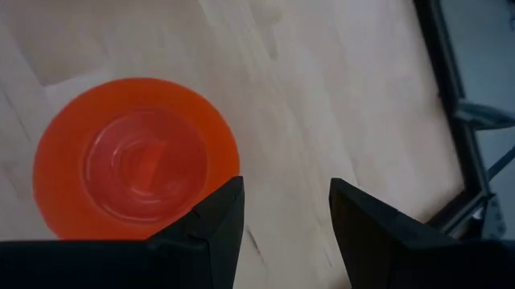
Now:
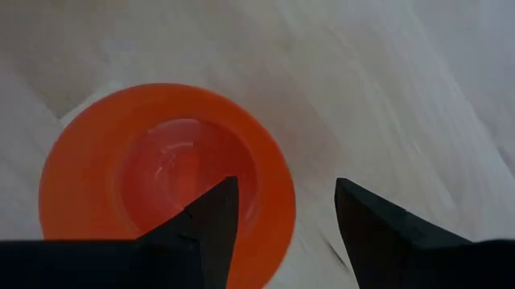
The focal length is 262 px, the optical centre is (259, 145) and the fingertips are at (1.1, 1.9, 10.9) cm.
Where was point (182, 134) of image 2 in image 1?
[147, 125]
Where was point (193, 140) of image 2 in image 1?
[155, 131]
